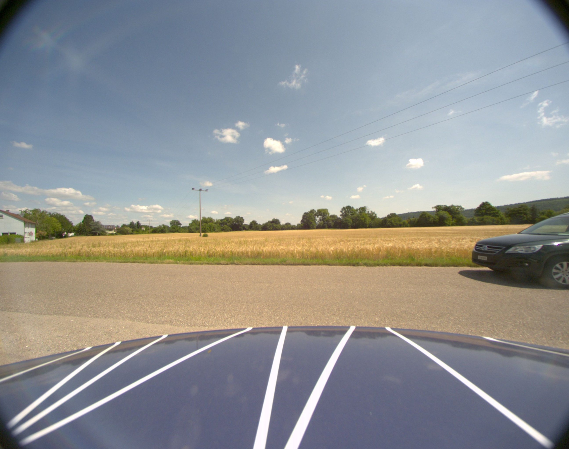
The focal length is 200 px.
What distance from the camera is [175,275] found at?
22.8 ft

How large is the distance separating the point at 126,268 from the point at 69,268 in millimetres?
2648

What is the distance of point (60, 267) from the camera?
29.6ft

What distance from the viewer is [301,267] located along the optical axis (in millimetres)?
7601

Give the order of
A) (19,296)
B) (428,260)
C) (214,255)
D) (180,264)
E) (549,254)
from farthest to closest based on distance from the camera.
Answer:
1. (214,255)
2. (180,264)
3. (428,260)
4. (19,296)
5. (549,254)

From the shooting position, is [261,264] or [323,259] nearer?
[261,264]

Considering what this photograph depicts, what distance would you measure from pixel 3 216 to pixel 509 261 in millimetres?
115854

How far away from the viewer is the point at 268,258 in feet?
31.6

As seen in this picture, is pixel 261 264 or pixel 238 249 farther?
pixel 238 249

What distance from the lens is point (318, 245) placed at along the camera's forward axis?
37.5 ft

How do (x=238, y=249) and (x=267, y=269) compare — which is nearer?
(x=267, y=269)

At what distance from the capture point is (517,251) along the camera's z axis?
16.5ft

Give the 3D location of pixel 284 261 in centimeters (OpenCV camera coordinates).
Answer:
(-4, 142, 810)

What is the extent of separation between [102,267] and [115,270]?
133 cm

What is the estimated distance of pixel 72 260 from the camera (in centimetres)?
1108

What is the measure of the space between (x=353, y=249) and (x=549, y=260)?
5512 millimetres

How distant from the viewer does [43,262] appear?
36.4 ft

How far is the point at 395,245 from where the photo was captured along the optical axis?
10.2m

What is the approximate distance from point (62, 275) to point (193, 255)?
4.60 m

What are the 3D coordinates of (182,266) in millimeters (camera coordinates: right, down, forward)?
(-4505, 1740, 8759)

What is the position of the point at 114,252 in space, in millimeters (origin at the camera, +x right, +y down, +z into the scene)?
(-10070, 1536, 11791)

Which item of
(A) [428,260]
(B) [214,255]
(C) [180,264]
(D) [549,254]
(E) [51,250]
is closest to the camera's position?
(D) [549,254]

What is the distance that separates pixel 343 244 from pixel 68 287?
434 inches
